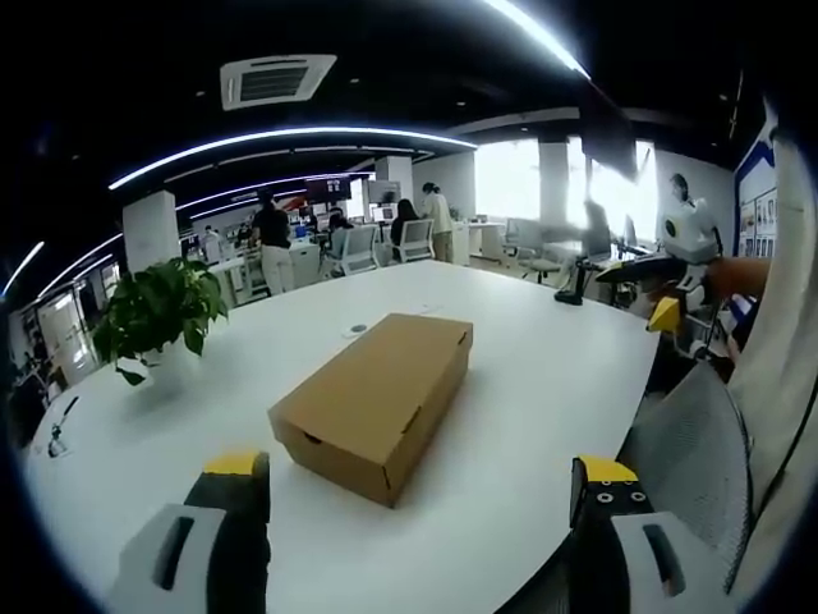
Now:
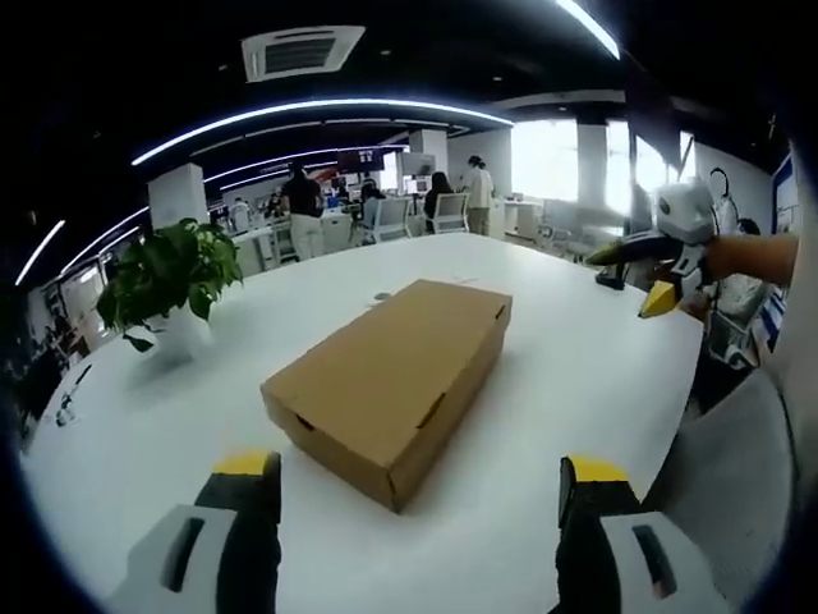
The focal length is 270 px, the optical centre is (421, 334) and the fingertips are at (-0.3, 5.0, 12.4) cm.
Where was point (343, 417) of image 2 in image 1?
[342, 431]
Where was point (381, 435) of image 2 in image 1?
[374, 439]
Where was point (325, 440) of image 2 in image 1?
[328, 451]
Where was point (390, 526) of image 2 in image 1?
[385, 519]
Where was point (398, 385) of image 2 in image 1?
[383, 403]
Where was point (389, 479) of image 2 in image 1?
[385, 475]
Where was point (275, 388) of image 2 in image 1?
[281, 412]
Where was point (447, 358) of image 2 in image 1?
[421, 378]
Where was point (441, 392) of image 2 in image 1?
[418, 405]
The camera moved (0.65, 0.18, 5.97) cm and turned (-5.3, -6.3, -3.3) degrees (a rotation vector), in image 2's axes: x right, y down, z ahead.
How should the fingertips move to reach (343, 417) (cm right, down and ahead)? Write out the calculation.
In image 1: (342, 431)
Lens distortion: too large to triangulate
Estimated depth ≈ 19.0 cm
Right of the camera ≈ -5.9 cm
Down from the camera ≈ 6.3 cm
Offset = (right, down, depth) − fingertips = (-5.9, 6.3, 19.0) − (-0.3, 5.0, 12.4) = (-5.6, 1.3, 6.6) cm
Between the fingers? no
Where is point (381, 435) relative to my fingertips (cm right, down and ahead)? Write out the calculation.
In image 1: (374, 439)
Lens distortion: too large to triangulate
Estimated depth ≈ 17.6 cm
Right of the camera ≈ -2.8 cm
Down from the camera ≈ 7.0 cm
Offset = (right, down, depth) − fingertips = (-2.8, 7.0, 17.6) − (-0.3, 5.0, 12.4) = (-2.5, 2.0, 5.2) cm
Between the fingers? no
